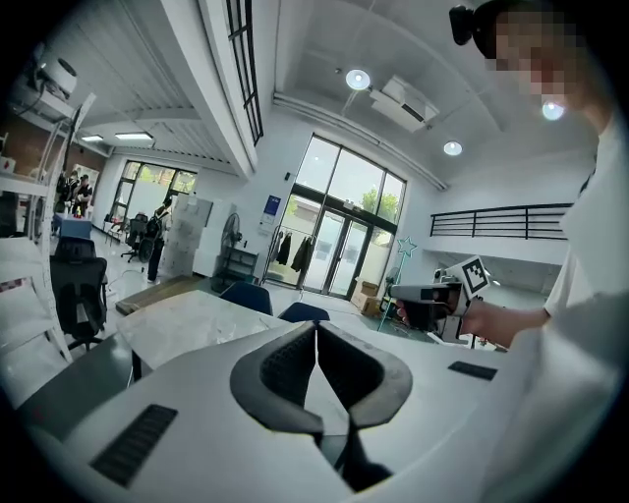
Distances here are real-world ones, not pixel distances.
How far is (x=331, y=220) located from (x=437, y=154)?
16.591 ft

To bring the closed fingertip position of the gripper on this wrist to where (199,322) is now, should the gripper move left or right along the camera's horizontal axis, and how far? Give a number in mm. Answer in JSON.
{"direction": "left", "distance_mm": 631}

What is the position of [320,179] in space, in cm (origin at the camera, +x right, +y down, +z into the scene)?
(14.2, -218.3, 428.3)

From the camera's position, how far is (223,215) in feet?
10.318

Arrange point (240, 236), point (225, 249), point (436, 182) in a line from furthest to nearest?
point (436, 182), point (225, 249), point (240, 236)

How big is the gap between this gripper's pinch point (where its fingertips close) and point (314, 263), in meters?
4.390

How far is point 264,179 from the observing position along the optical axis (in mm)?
3656

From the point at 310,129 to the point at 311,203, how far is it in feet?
7.935

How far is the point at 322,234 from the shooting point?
4.474 meters

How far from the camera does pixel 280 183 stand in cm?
376.0

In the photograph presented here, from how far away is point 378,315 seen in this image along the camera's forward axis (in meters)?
3.994

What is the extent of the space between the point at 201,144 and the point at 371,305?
592.7cm

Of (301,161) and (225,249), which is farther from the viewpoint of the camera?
(301,161)

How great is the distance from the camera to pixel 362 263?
15.694 ft

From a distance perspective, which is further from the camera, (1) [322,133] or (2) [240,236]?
(1) [322,133]

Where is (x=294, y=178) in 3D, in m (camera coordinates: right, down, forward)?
(-0.604, -1.991, 3.826)

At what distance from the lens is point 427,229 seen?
500.8 cm

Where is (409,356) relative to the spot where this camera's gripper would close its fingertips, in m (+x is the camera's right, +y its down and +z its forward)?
(0.608, 0.650, 0.651)

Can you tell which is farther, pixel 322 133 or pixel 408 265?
pixel 408 265

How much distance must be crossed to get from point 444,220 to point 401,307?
6449 mm

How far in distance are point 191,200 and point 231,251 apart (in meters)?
1.770

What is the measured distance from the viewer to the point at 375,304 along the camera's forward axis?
12.918 feet

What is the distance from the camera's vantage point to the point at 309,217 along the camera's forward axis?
168.91 inches

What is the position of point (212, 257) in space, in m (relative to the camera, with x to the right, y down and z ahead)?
(-2.348, 0.175, 2.963)

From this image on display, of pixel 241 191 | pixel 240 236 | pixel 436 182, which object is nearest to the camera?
pixel 240 236

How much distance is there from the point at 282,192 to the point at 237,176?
132.9cm

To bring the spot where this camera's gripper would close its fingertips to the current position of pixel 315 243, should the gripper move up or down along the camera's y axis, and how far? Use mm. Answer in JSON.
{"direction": "up", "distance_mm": 267}
